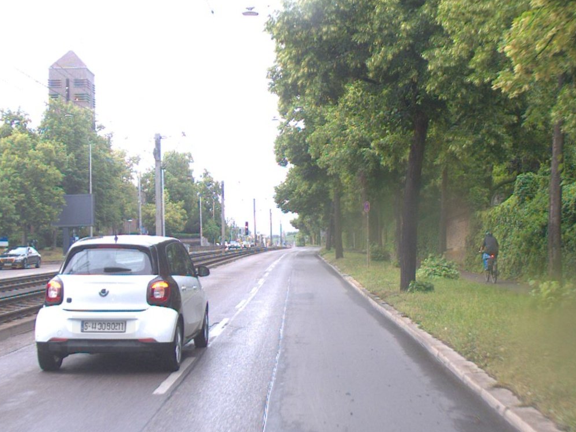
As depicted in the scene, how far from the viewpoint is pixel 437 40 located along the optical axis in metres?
19.2

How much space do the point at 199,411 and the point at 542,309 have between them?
878 cm

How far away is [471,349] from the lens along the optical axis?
11.6m

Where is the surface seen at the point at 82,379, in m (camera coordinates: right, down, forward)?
(-2.23, 1.70, 10.19)

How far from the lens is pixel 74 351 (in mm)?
9818

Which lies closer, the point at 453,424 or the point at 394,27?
the point at 453,424

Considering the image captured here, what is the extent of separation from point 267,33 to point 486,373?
1363cm

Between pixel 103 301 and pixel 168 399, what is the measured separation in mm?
1467

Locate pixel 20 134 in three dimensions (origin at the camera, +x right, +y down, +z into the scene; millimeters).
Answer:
(-21827, -6338, 77019)

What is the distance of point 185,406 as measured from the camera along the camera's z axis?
8424 millimetres

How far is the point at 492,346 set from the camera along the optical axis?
36.5ft

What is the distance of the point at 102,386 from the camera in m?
9.72

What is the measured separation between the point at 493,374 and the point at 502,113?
10718mm

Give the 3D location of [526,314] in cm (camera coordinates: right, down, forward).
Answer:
(379, 149, 1464)

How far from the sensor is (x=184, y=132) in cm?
5518

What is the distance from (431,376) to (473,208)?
2979 centimetres

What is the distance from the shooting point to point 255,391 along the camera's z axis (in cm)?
941

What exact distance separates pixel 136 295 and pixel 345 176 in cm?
3909

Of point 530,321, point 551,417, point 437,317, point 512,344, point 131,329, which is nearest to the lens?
point 551,417

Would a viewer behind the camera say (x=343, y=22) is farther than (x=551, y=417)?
Yes

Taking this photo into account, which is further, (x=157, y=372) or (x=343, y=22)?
(x=343, y=22)

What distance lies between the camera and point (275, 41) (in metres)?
20.6

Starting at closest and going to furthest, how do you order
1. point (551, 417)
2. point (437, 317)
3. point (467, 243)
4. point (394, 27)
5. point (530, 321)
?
point (551, 417) → point (530, 321) → point (437, 317) → point (394, 27) → point (467, 243)
